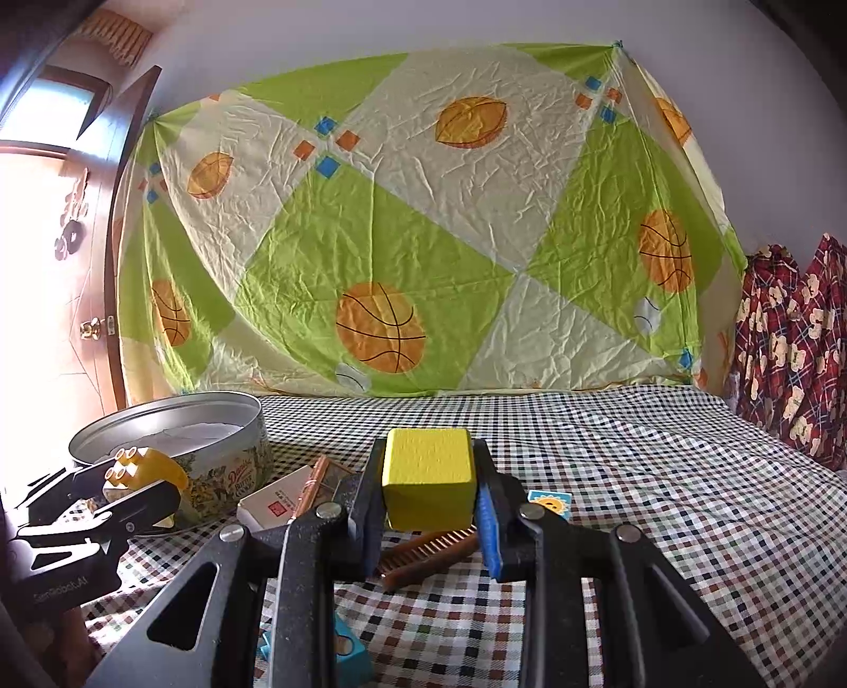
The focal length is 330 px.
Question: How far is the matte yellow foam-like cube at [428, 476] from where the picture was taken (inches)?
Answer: 3.6 in

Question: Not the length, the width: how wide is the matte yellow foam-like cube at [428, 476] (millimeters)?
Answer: 27 mm

